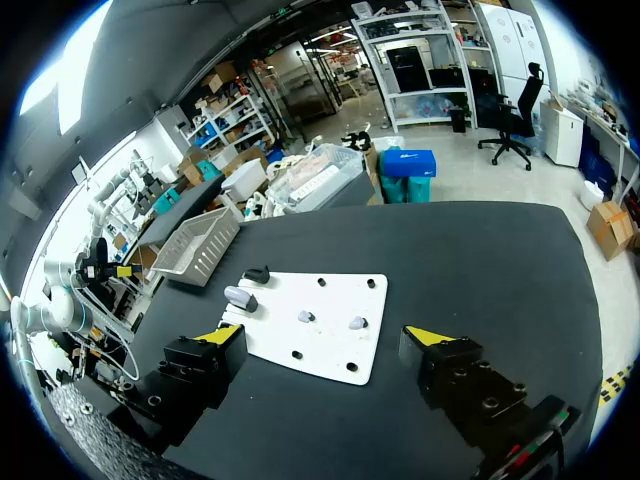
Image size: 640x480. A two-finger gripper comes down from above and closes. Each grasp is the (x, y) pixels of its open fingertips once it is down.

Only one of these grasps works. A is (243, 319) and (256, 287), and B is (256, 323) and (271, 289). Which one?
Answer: A

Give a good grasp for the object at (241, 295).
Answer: [[238, 312], [249, 290]]

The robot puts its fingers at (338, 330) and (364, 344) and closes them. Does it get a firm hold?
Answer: No

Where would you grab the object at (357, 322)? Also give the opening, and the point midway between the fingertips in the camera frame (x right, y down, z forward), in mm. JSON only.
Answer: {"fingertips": [[357, 314], [360, 338]], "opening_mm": 35, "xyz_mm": [45, 98, 260]}

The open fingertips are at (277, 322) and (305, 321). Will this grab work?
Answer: No

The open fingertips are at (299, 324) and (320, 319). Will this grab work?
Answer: Yes

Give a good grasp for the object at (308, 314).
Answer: [[299, 322], [320, 318]]

